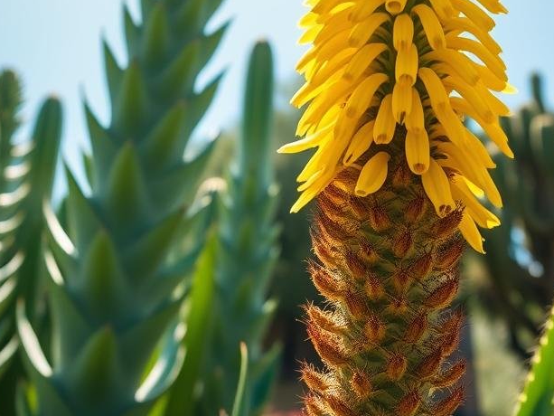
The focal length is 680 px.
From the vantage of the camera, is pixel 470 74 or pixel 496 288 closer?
pixel 470 74

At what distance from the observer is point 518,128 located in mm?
14208

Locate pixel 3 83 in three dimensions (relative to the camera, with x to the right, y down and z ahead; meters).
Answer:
(-1.44, -0.66, 3.55)

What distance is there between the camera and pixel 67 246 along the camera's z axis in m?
2.17

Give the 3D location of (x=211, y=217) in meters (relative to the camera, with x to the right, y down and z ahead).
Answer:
(-0.31, 0.04, 3.25)

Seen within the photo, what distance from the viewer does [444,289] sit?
1.04 meters

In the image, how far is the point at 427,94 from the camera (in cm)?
107

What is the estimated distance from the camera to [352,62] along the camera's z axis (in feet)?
3.34

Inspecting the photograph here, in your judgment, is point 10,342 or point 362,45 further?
point 10,342

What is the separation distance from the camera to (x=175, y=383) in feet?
7.00

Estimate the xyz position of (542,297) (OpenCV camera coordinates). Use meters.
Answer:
(5.40, 1.81, 14.01)

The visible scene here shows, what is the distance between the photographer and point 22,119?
3807mm

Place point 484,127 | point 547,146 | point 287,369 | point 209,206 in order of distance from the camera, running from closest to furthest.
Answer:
point 484,127
point 209,206
point 547,146
point 287,369

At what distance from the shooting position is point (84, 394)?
1.99 metres

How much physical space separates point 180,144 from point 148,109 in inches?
6.0

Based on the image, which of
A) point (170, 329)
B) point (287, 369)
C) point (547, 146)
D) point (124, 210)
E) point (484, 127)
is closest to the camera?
point (484, 127)

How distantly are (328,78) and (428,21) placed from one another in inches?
7.1

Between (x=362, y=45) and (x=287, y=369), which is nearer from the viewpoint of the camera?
(x=362, y=45)

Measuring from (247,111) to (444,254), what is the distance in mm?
2376

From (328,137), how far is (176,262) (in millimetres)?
1262

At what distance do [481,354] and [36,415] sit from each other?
21569 millimetres

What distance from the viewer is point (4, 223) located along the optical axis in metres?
3.16

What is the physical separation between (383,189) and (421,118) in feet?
0.42
